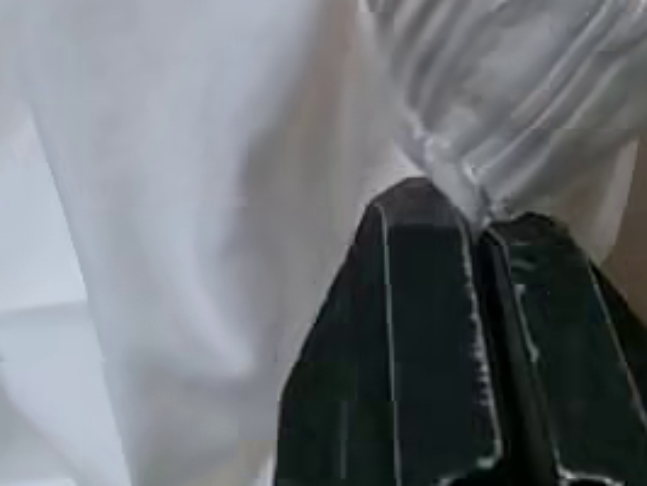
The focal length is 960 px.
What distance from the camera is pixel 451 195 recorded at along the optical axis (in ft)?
0.256

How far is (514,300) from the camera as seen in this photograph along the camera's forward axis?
0.069m

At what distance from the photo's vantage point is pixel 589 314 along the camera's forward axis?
6.8 cm

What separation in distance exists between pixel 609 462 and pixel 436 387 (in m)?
0.012

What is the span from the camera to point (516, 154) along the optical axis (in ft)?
0.252

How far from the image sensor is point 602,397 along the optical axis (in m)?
0.062

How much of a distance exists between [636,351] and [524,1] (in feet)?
0.088

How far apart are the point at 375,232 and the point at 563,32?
21 millimetres

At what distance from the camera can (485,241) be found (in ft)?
0.241

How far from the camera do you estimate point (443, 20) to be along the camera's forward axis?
2.93 inches

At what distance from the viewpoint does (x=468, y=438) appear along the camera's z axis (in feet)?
0.197

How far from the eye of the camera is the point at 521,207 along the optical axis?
0.254 ft

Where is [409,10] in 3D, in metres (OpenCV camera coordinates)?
(0.007, -0.019, 0.076)

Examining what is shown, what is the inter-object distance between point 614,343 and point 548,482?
0.040ft

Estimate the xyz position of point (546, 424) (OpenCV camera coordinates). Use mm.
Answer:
(14, 11, 61)

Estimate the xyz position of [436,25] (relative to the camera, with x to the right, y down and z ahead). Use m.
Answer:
(0.009, -0.017, 0.075)
